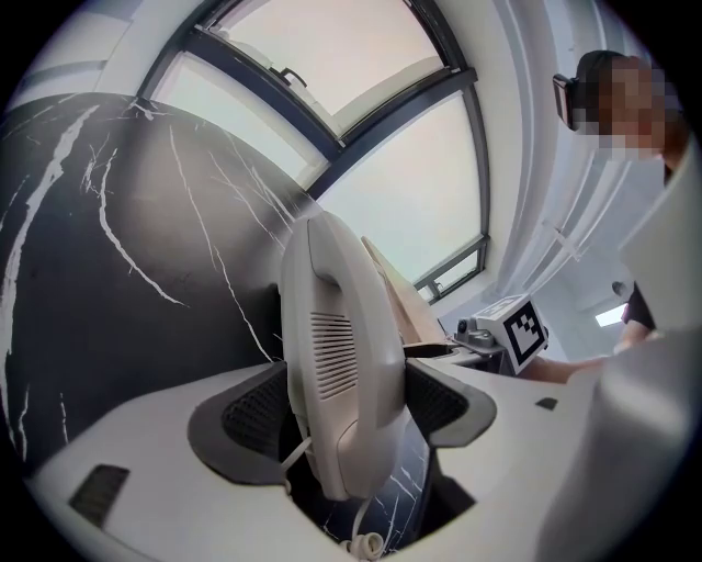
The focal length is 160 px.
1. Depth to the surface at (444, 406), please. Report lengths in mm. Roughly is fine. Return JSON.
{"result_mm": 63}
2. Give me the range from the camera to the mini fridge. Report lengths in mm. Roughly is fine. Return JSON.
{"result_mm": null}
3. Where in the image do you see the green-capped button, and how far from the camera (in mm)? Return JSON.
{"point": null, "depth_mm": null}
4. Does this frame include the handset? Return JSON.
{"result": true}
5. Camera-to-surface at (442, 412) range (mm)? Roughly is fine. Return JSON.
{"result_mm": 64}
